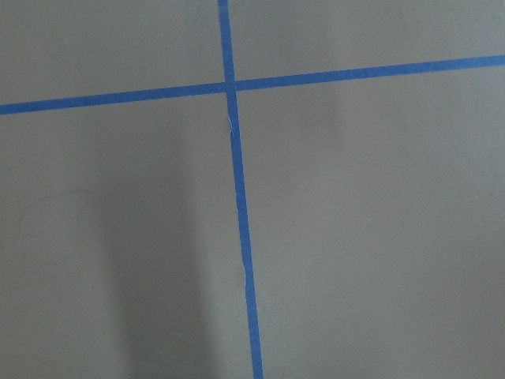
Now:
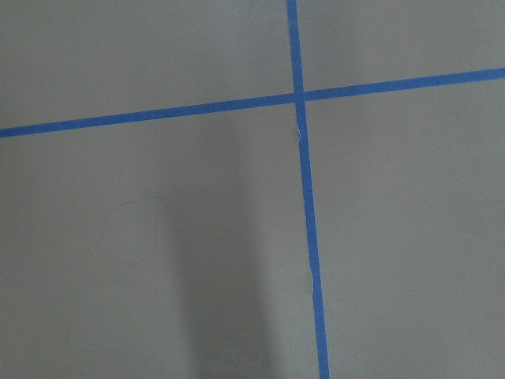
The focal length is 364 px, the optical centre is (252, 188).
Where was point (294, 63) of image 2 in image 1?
[225, 51]
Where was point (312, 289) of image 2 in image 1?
[245, 284]
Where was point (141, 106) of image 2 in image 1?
[60, 93]
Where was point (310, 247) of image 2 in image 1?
[242, 241]
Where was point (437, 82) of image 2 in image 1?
[367, 74]
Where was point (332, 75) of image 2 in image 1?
[264, 64]
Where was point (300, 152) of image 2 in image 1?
[231, 144]
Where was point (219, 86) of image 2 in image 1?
[146, 73]
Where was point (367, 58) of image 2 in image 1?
[298, 48]
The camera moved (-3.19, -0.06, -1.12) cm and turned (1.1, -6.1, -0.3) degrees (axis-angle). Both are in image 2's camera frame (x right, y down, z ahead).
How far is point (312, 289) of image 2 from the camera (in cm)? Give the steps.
Same point in image 1: (245, 284)
Lens distortion: small
Without the rotation = (245, 284) rotated by (-1.1, 6.1, 0.3) degrees = (283, 292)
Disparity in x = 283 - 312 = -29 px
Pixels from centre = 283 - 252 = 31 px
Depth = (focal length * move right - pixels from centre * move ahead) / disparity = (364 * (-3.19) - 31 * (-1.12)) / (-29) = (-1161.16 - (-34.72)) / (-29) = -1126.44 / (-29) = 38.8 cm
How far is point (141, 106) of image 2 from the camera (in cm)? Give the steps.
Same point in image 1: (60, 93)
Lens distortion: small
Without the rotation = (60, 93) rotated by (-1.1, 6.1, 0.3) degrees = (108, 104)
Disparity in x = 108 - 141 = -33 px
Pixels from centre = 108 - 252 = -144 px
Depth = (focal length * move right - pixels from centre * move ahead) / disparity = (364 * (-3.19) - (-144) * (-1.12)) / (-33) = (-1161.16 - 161.28) / (-33) = -1322.44 / (-33) = 40.1 cm
